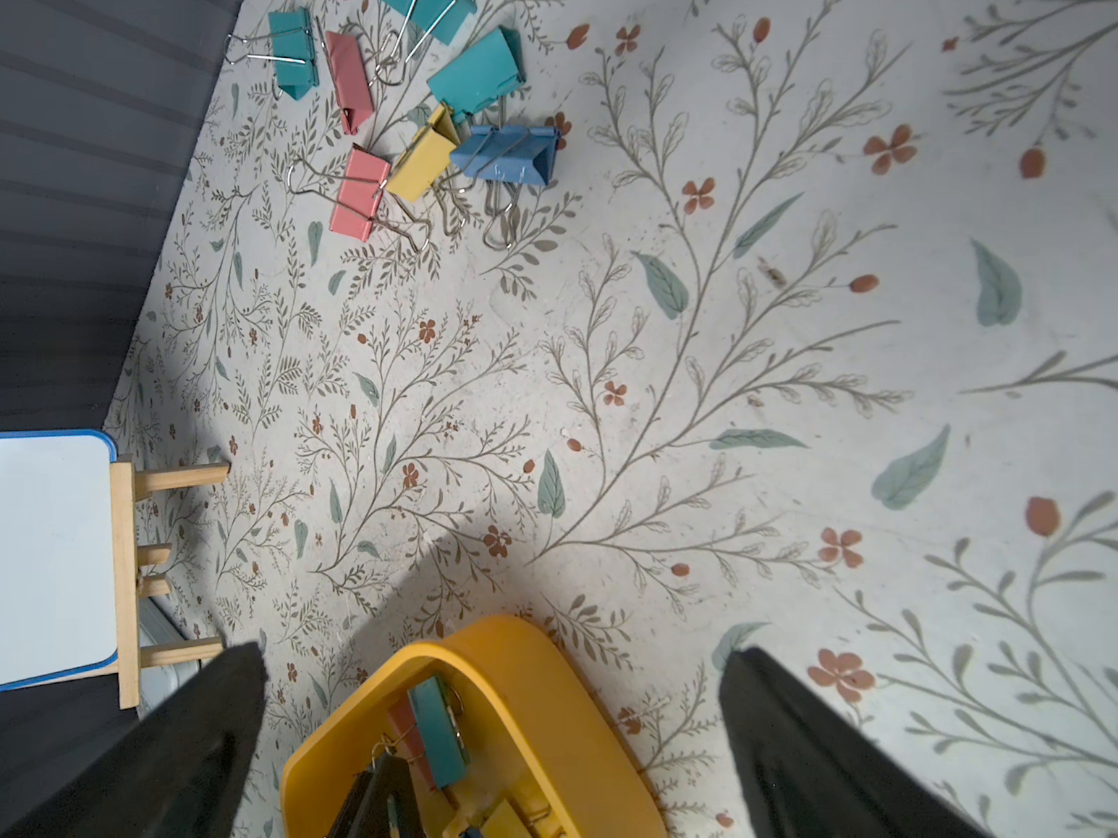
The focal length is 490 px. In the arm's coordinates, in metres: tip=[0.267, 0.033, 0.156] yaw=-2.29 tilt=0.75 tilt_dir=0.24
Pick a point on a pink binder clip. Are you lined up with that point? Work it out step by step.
Pink binder clip: pixel (342, 46)
Going straight down, the gripper lands at: (706, 504)
Gap right in the image ≈ -0.225 m
Gap up in the image ≈ 0.246 m
Image right, in the arm's axes = (cos(yaw), sin(yaw)) = (cos(-2.29), sin(-2.29)) = (-0.659, -0.752)
Image up, in the arm's axes = (-sin(yaw), cos(yaw)) = (0.752, -0.659)
Move = gap right × image right + gap up × image up = -0.225 × (-0.659, -0.752) + 0.246 × (0.752, -0.659) = (0.333, 0.007) m
Target = tip + move = (0.267, 0.033) + (0.333, 0.007) = (0.600, 0.040) m
Length of the move = √(0.333² + 0.007²) = 0.333 m
Lined up (within 0.02 m)? 0.333 ≥ 0.02, so no
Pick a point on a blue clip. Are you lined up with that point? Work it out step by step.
Blue clip: pixel (511, 155)
Going straight down, the gripper lands at: (706, 504)
Gap right in the image ≈ -0.088 m
Gap up in the image ≈ 0.150 m
Image right, in the arm's axes = (cos(yaw), sin(yaw)) = (cos(-2.29), sin(-2.29)) = (-0.659, -0.752)
Image up, in the arm's axes = (-sin(yaw), cos(yaw)) = (0.752, -0.659)
Move = gap right × image right + gap up × image up = -0.088 × (-0.659, -0.752) + 0.150 × (0.752, -0.659) = (0.171, -0.033) m
Target = tip + move = (0.267, 0.033) + (0.171, -0.033) = (0.438, 0.000) m
Length of the move = √(0.171² + (-0.033)²) = 0.174 m
Lined up (within 0.02 m)? 0.174 ≥ 0.02, so no
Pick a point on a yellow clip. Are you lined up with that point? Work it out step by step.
Yellow clip: pixel (425, 161)
Going straight down, the gripper lands at: (706, 504)
Gap right in the image ≈ -0.148 m
Gap up in the image ≈ 0.161 m
Image right, in the arm's axes = (cos(yaw), sin(yaw)) = (cos(-2.29), sin(-2.29)) = (-0.659, -0.752)
Image up, in the arm's axes = (-sin(yaw), cos(yaw)) = (0.752, -0.659)
Move = gap right × image right + gap up × image up = -0.148 × (-0.659, -0.752) + 0.161 × (0.752, -0.659) = (0.219, 0.005) m
Target = tip + move = (0.267, 0.033) + (0.219, 0.005) = (0.486, 0.038) m
Length of the move = √(0.219² + 0.005²) = 0.219 m
Lined up (within 0.02 m)? 0.219 ≥ 0.02, so no
